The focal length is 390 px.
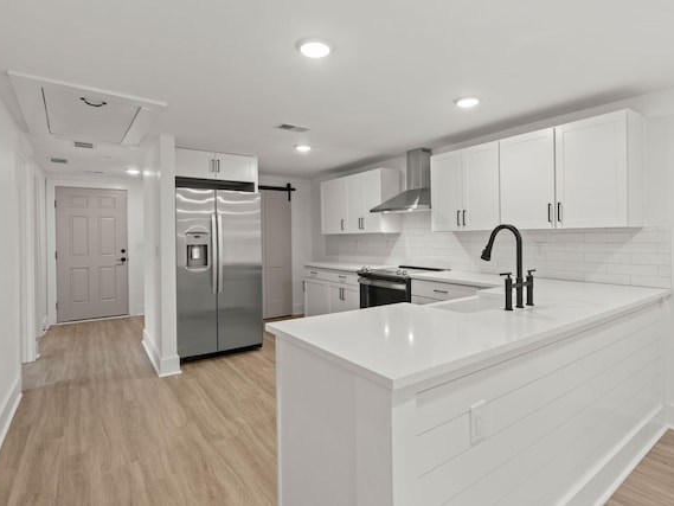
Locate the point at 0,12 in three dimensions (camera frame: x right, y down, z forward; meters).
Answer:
(-1.47, -1.05, 1.68)

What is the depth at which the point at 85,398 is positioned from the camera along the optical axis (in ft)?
10.6

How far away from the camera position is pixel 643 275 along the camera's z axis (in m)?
2.86

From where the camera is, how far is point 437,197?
157 inches

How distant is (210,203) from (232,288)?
0.98 m

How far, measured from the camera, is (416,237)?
4767mm

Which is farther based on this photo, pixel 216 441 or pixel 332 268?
pixel 332 268

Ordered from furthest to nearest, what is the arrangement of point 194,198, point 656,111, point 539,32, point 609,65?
point 194,198 > point 656,111 > point 609,65 > point 539,32

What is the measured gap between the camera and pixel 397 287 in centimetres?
404

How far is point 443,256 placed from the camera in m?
4.40

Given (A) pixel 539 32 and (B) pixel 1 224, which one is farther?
(B) pixel 1 224

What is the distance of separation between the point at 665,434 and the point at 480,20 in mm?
2907

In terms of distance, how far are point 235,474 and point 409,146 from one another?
138 inches

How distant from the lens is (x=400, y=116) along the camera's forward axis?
3.27 meters

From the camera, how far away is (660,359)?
273 cm

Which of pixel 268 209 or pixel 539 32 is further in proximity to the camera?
pixel 268 209

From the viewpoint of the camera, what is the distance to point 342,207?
17.9 ft

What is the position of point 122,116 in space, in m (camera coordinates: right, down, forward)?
(-1.66, -1.05, 2.99)

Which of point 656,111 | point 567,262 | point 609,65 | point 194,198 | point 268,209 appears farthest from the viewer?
point 268,209

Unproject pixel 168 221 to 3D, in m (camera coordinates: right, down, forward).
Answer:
(-1.66, -0.32, 3.83)

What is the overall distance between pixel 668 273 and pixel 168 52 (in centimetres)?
347

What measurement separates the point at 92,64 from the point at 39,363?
3.48 metres

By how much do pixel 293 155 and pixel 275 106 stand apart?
1.78 metres
